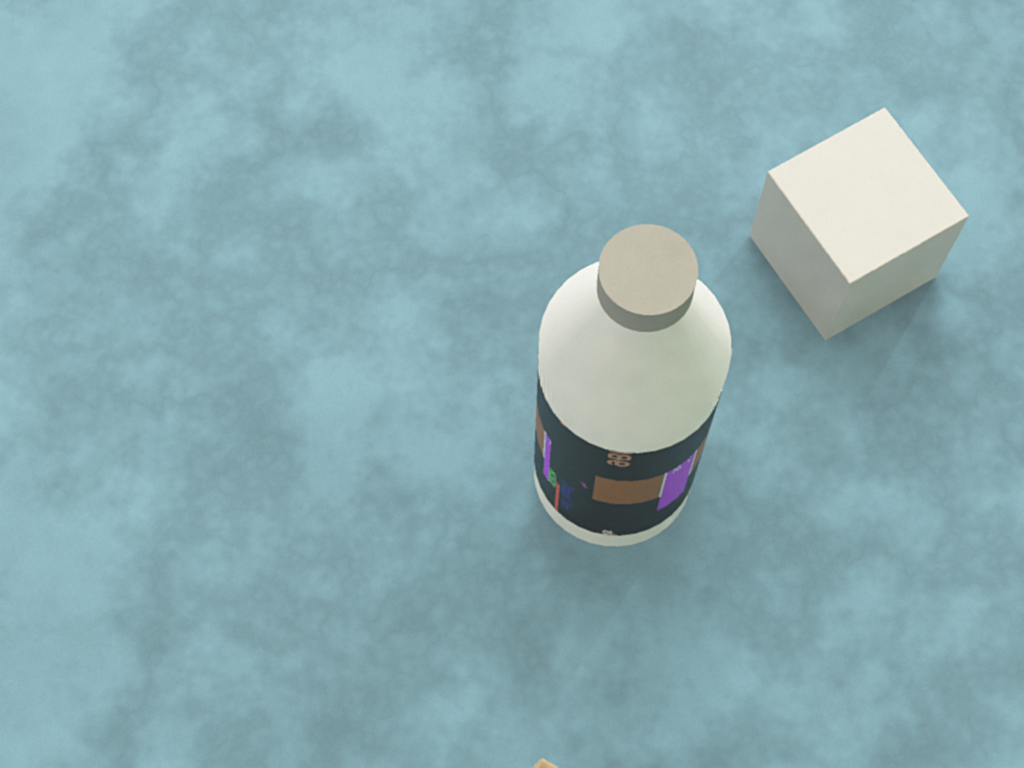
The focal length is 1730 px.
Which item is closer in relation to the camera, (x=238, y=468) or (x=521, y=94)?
(x=238, y=468)

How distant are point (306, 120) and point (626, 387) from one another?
0.27 meters

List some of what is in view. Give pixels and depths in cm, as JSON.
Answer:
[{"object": "cube", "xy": [856, 223], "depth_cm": 67.2}]

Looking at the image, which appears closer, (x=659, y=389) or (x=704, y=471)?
(x=659, y=389)

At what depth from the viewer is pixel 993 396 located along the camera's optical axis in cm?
70.7

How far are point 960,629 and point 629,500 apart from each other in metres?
0.15

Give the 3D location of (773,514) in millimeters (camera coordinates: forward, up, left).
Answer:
(688, -52, -104)

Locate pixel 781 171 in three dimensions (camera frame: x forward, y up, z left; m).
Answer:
(0.680, 0.084, -0.106)

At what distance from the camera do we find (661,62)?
764mm

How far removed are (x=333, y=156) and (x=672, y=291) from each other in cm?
27.1

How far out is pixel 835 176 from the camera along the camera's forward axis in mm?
680

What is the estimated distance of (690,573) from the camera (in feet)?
2.23

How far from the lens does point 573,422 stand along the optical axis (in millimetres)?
572

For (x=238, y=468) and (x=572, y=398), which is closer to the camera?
(x=572, y=398)

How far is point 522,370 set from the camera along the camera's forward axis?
2.331 ft

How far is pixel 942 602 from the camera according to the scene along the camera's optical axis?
675mm

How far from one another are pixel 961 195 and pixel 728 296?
0.368 ft

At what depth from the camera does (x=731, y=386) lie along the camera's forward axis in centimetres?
70.8
